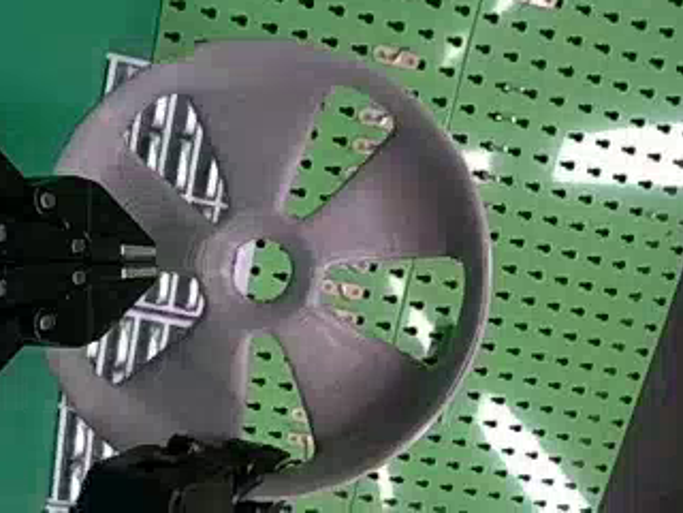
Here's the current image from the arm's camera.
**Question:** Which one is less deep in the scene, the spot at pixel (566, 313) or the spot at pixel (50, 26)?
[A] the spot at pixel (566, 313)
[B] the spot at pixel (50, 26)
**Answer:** [B] the spot at pixel (50, 26)

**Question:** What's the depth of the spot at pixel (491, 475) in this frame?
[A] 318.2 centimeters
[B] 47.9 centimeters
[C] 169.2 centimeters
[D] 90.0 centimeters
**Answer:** [D] 90.0 centimeters

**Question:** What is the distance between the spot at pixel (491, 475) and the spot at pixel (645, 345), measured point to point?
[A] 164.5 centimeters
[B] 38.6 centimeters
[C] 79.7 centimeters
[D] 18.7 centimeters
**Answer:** [B] 38.6 centimeters

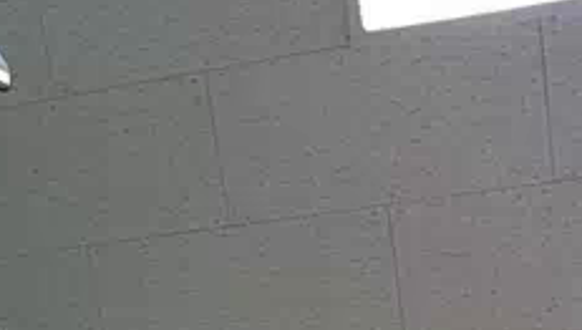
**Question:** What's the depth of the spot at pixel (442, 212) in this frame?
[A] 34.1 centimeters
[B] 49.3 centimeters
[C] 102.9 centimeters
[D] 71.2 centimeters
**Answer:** [C] 102.9 centimeters

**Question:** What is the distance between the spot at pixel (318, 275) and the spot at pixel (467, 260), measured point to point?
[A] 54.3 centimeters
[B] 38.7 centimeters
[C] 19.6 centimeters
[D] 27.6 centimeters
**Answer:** [D] 27.6 centimeters

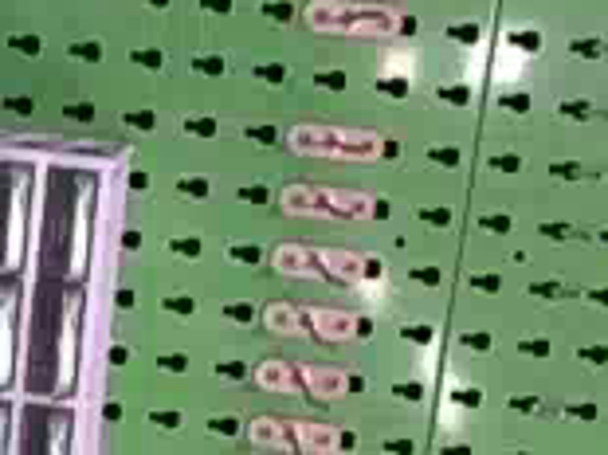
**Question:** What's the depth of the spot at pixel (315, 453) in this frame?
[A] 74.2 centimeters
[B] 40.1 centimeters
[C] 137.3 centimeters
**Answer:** [A] 74.2 centimeters

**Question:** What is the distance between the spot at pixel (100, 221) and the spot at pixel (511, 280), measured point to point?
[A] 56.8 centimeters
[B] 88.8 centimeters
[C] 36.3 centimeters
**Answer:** [C] 36.3 centimeters

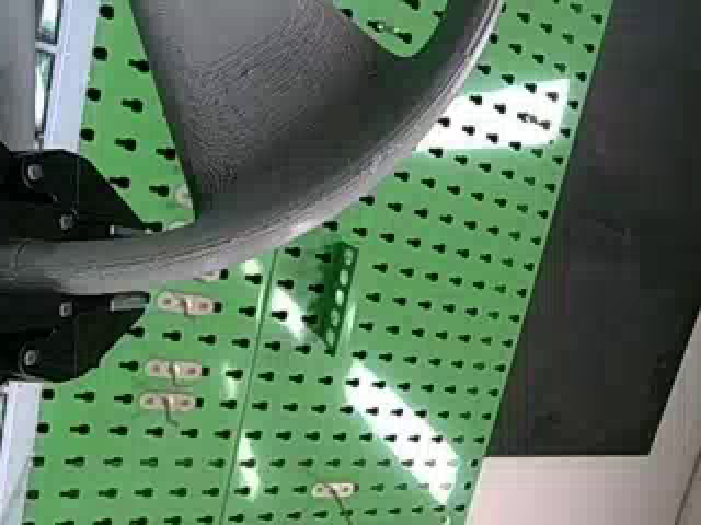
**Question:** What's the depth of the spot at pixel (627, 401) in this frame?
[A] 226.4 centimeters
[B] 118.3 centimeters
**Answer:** [B] 118.3 centimeters

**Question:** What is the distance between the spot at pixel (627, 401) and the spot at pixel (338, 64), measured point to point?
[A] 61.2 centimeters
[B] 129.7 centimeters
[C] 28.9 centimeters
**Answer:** [B] 129.7 centimeters

